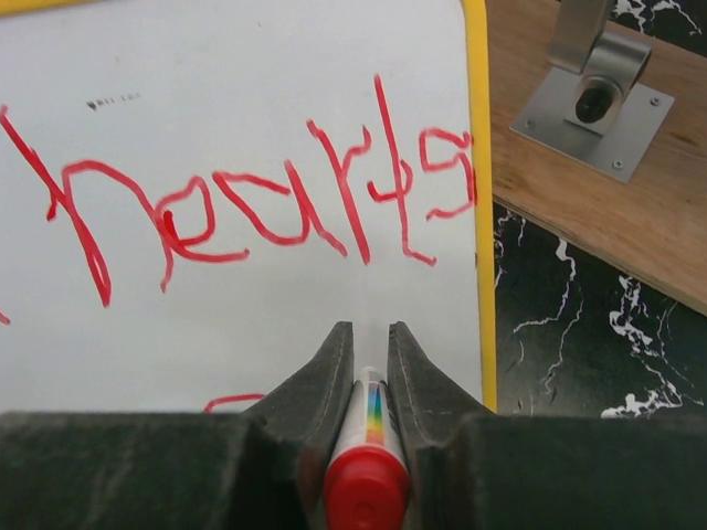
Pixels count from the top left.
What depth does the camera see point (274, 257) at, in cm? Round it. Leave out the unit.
17

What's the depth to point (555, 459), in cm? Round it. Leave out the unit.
3

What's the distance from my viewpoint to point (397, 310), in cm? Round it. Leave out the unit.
18

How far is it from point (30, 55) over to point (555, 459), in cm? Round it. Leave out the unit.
16

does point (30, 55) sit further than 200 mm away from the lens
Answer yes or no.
no

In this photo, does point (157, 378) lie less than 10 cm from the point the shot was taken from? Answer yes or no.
no

